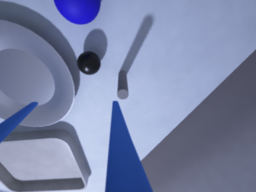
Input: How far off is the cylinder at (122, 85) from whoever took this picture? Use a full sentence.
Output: In this image, the depth of the cylinder at (122, 85) is roughly 20.0 centimeters.
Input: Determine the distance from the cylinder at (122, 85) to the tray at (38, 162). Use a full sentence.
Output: A string stretched from the cylinder at (122, 85) to the tray at (38, 162) would measure 43.1 centimeters.
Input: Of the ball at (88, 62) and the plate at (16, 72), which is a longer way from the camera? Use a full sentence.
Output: Comparing how far the ball at (88, 62) and the plate at (16, 72) are from the camera, the farther is the plate.
